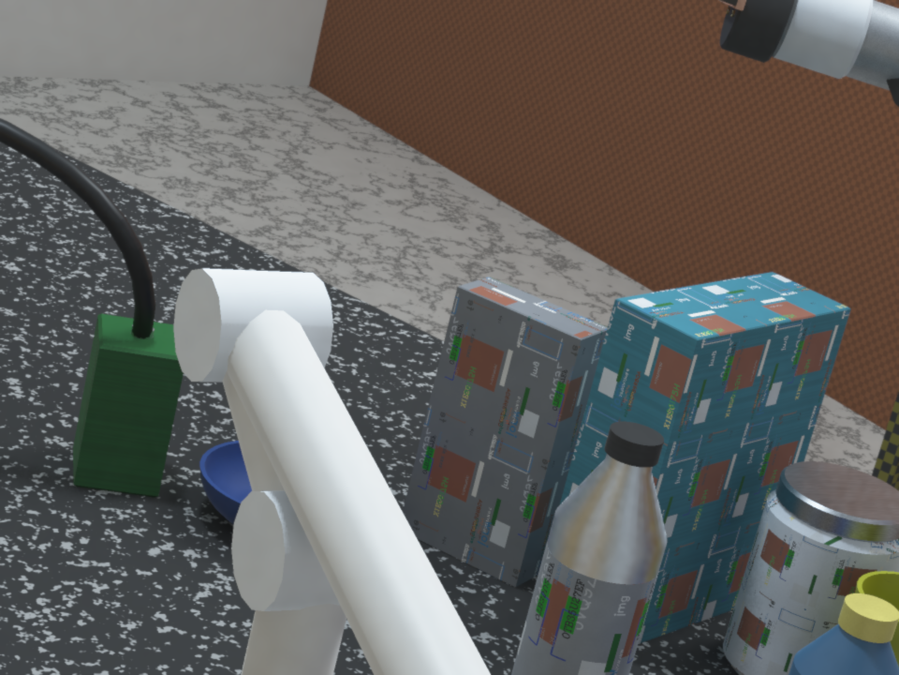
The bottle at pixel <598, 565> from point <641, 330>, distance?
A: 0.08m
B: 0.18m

B

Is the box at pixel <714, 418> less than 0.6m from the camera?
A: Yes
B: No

B

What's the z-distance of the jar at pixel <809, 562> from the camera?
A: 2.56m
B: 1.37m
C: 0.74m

B

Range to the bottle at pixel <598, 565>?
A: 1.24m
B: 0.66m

A

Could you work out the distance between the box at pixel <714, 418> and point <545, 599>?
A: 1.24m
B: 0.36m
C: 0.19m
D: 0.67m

C

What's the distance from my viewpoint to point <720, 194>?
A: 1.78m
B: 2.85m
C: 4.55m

C

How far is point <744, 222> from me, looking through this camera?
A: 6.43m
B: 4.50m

B

